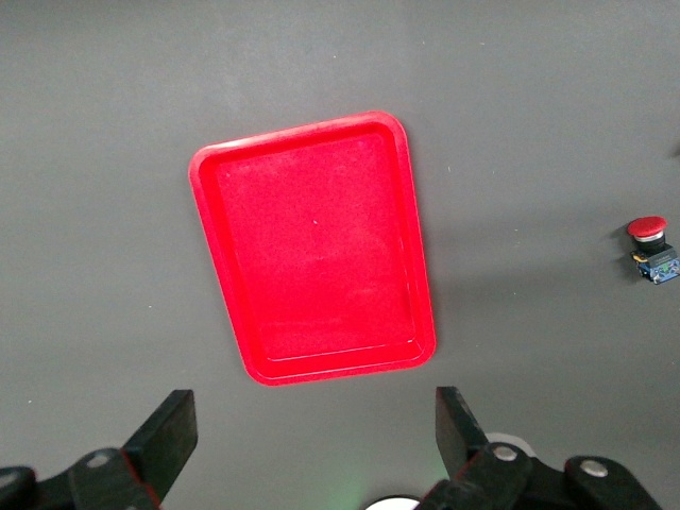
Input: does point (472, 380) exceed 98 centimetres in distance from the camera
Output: Nope
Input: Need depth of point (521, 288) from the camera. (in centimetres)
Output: 54.1 centimetres
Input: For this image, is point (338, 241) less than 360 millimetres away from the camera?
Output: Nope
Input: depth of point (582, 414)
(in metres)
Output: 0.591 metres
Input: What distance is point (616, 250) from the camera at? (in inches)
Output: 20.4 inches
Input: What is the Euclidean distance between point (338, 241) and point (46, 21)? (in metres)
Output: 0.430 metres
